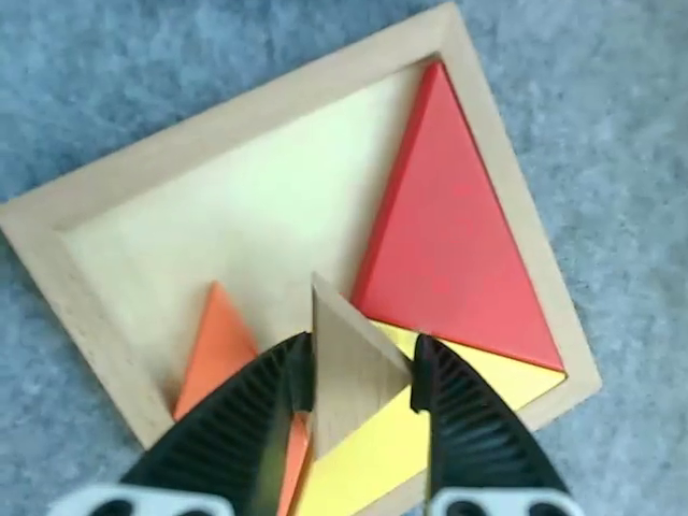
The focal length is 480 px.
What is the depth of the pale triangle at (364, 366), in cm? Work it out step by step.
True size: about 2.1 cm
Opposite edges: (316, 367), (409, 366)
Size in pixels = sqrt((409 - 316)^2 + (367 - 366)^2) = 93 px
Depth = focal length * true size / size in pixels = 480 * 2.1 / 93 = 10.8 cm
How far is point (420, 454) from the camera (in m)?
0.136
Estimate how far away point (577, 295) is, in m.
0.155
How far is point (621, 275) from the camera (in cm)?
15.8
